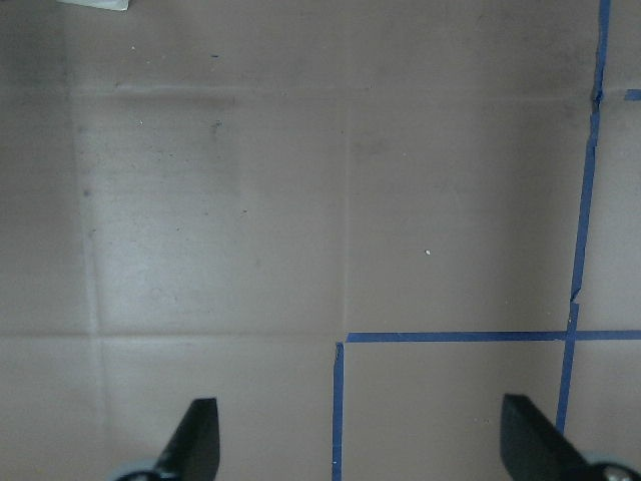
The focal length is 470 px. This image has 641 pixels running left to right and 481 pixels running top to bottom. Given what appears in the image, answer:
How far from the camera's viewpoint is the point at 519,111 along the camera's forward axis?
1.395 feet

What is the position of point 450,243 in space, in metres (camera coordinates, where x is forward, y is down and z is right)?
(0.448, 0.001, 0.123)

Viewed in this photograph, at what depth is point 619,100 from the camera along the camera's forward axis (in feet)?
1.393

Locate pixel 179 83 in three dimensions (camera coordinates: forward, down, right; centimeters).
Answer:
(41.5, -14.2, -12.7)

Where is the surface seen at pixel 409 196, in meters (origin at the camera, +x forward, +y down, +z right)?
(0.438, -0.043, 0.082)

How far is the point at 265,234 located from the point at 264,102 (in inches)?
4.77

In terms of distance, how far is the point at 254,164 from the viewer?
0.430 metres

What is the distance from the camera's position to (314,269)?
0.450 metres

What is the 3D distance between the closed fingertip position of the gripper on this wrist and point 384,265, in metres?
0.296

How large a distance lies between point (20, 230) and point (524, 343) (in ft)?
1.648

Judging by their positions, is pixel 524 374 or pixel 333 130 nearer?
pixel 333 130

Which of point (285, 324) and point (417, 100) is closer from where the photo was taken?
point (417, 100)

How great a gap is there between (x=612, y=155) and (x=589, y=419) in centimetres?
27.3

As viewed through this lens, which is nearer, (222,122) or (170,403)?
(222,122)

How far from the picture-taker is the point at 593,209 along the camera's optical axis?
1.455 feet

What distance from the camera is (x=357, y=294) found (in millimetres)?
456

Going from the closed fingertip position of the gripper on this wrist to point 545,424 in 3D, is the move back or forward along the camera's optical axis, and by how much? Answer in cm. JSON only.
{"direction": "back", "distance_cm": 3.7}

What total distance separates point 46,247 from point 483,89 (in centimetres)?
43.2

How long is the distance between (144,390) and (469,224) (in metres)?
0.362

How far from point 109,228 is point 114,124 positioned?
0.096 m

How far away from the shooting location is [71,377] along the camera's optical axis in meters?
0.466

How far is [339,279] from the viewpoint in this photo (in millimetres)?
452

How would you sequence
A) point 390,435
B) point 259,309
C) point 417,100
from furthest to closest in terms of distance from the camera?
1. point 390,435
2. point 259,309
3. point 417,100

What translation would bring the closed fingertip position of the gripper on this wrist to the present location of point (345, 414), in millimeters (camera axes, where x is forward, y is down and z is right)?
(320, 120, 12)

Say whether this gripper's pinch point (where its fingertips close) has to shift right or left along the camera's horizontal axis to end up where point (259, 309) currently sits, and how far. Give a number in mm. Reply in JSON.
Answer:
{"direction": "left", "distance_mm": 73}

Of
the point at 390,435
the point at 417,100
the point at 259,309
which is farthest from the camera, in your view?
the point at 390,435

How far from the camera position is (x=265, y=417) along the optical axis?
48.0cm
